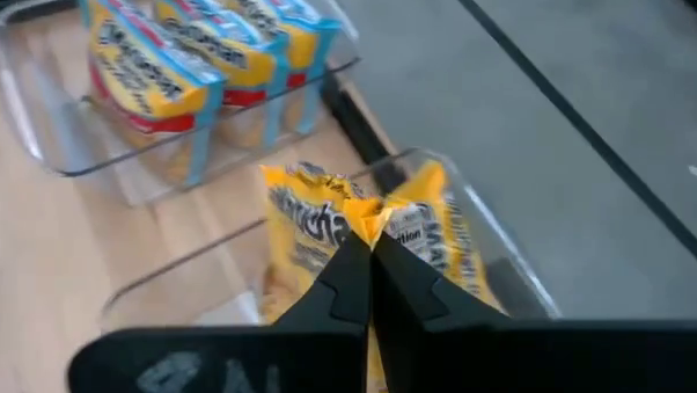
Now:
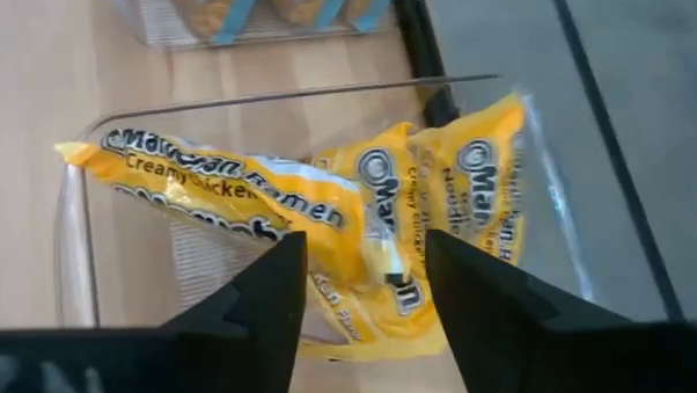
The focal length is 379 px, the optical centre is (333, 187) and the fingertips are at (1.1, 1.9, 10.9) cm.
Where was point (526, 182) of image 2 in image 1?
[467, 223]
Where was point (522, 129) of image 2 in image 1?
[447, 184]
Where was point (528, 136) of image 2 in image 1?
[454, 187]
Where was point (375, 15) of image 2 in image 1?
[310, 117]
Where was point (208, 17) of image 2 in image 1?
[176, 168]
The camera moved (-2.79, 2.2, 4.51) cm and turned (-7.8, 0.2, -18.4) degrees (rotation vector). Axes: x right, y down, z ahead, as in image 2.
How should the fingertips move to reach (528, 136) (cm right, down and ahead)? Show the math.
Match in image 1: (454, 187)
Lens distortion: small
Corrected for the turn = (454, 187) rotated by (7.8, -0.2, 18.4) degrees = (455, 174)
Parallax in x = 455 − 528 = -73 px
Pixels from centre = 455 − 333 = 122 px
Depth = (focal length × move right − pixels from centre × move ahead) / parallax = (379 × (-2.79) − 122 × 4.51) / (-73) = (-1057.41 − 550.22) / (-73) = -1607.63 / (-73) = 22.0 cm
Right of the camera = (x − centre x) × depth / focal length = (528 − 333) × 22.0 / 379 = 11.3 cm
Down from the camera = (y − centre y) × depth / focal length = (136 − 187) × 22.0 / 379 = -3.0 cm
From the fingertips = (right, down, depth) − fingertips = (11.3, -3.0, 22.0) − (1.1, 1.9, 10.9) = (10.2, -4.9, 11.1) cm
If I closed now, would that point be between the fingertips? no
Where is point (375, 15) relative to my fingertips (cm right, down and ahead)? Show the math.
Match in image 1: (310, 117)
Lens distortion: small
Corrected for the turn = (310, 117) rotated by (7.8, -0.2, 18.4) degrees = (340, 59)
Parallax in y = 59 − 15 = 44 px
Pixels from centre = 59 − 187 = -128 px
Depth = (focal length × move down − pixels from centre × move ahead) / parallax = (379 × 2.2 − (-128) × 4.51) / 44 = (833.8 − (-577.28)) / 44 = 1411.08 / 44 = 32.1 cm
Right of the camera = (x − centre x) × depth / focal length = (375 − 333) × 32.1 / 379 = 3.6 cm
Down from the camera = (y − centre y) × depth / focal length = (15 − 187) × 32.1 / 379 = -14.6 cm
From the fingertips = (right, down, depth) − fingertips = (3.6, -14.6, 32.1) − (1.1, 1.9, 10.9) = (2.5, -16.5, 21.2) cm
If I closed now, would that point be between the fingertips? no
